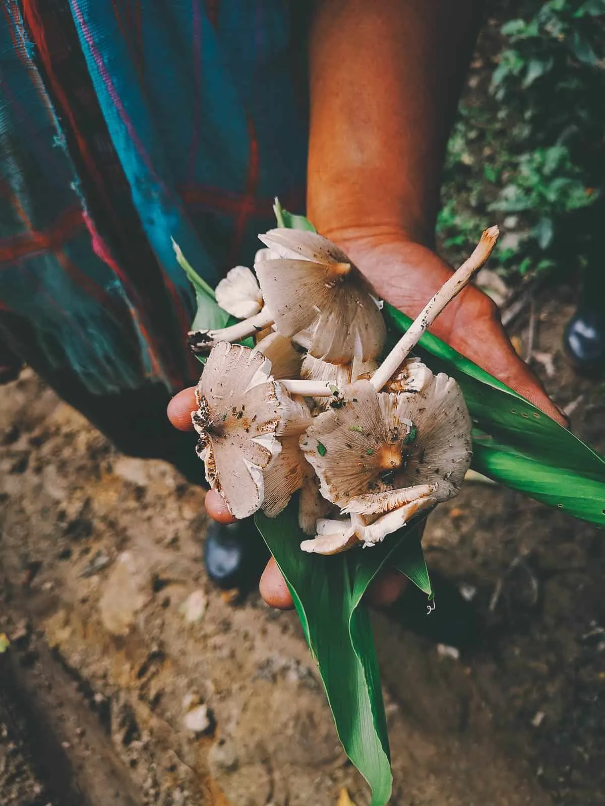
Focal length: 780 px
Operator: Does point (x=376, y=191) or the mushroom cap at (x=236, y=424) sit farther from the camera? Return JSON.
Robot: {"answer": "point (x=376, y=191)"}
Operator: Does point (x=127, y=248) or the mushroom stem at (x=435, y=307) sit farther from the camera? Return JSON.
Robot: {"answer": "point (x=127, y=248)"}
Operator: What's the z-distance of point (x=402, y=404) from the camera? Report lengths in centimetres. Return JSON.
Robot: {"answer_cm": 30}
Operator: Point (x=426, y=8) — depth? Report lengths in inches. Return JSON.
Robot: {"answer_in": 15}
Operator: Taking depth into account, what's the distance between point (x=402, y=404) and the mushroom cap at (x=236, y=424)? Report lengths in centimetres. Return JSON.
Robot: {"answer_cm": 6}
